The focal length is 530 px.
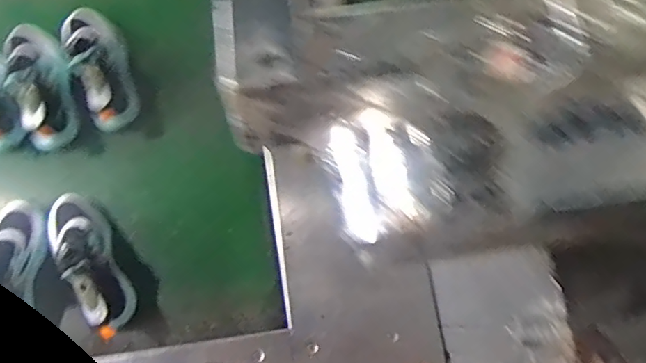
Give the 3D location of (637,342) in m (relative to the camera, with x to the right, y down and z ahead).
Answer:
(0.276, 0.142, 0.464)

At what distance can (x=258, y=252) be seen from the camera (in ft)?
2.932

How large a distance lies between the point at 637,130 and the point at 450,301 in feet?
2.036

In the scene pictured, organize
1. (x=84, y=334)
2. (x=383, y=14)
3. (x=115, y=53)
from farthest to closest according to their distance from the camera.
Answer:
(x=115, y=53), (x=84, y=334), (x=383, y=14)

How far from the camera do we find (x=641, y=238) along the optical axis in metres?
0.454

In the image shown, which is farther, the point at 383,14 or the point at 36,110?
the point at 36,110

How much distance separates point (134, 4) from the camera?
106.0 cm

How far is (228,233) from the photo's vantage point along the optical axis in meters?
0.900

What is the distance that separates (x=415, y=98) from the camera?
0.266 m

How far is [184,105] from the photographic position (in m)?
0.946

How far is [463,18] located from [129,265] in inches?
30.37

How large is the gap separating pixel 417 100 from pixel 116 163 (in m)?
0.786

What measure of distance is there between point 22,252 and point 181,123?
328 millimetres

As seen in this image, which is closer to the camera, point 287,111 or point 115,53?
point 287,111

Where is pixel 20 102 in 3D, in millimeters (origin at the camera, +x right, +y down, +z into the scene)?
(-501, -131, 874)

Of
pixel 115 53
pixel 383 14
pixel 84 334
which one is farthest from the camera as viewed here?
pixel 115 53

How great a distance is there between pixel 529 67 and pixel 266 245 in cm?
68.5

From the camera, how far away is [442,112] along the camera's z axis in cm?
26.3

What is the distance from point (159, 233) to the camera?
902 mm

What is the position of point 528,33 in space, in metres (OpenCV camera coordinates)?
(0.102, -0.074, 0.263)

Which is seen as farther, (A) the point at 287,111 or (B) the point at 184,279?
(B) the point at 184,279

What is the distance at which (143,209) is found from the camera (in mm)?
905

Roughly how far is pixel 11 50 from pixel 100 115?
0.216 metres
